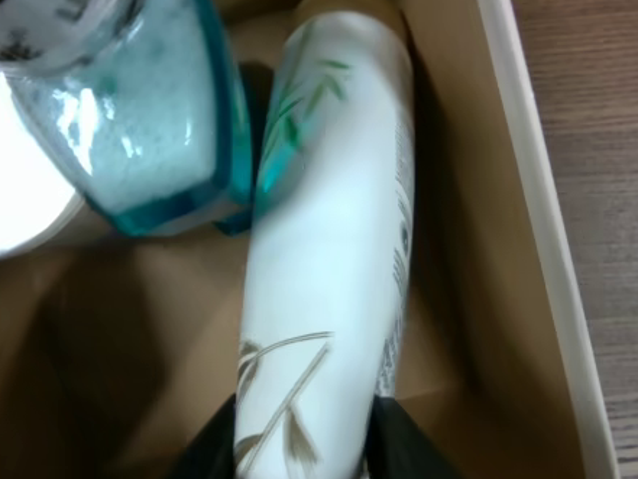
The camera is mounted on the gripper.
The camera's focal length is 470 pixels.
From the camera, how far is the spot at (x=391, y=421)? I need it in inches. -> 3.0 inches
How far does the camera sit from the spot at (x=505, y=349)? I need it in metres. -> 0.161 metres
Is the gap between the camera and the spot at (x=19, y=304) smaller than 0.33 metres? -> Yes
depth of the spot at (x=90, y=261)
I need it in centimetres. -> 21.2 centimetres
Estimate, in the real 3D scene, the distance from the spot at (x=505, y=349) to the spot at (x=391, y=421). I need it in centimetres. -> 9.9 centimetres
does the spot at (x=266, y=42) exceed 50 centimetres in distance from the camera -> No
